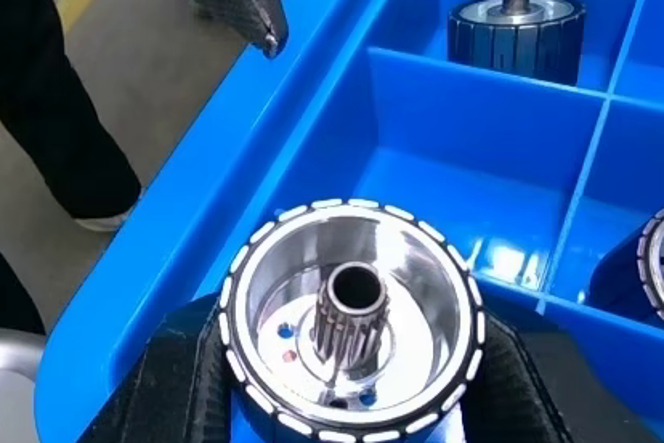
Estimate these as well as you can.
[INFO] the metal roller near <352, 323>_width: 0.033 metres
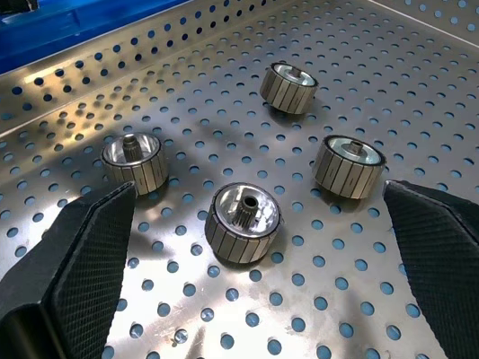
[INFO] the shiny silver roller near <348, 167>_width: 0.033 metres
